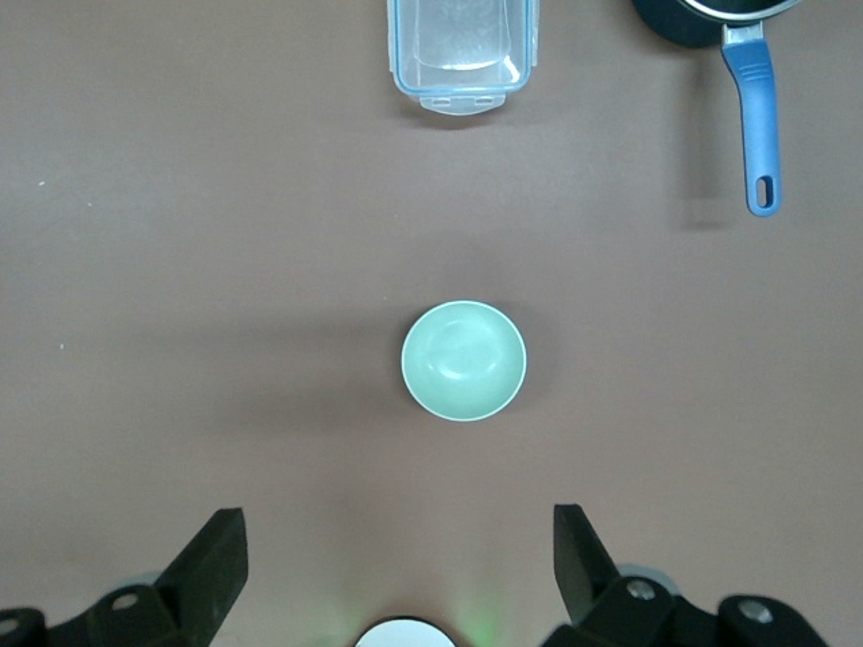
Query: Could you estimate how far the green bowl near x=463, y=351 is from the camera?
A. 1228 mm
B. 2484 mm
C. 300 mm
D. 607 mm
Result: D.
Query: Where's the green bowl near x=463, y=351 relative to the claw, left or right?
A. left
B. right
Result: B.
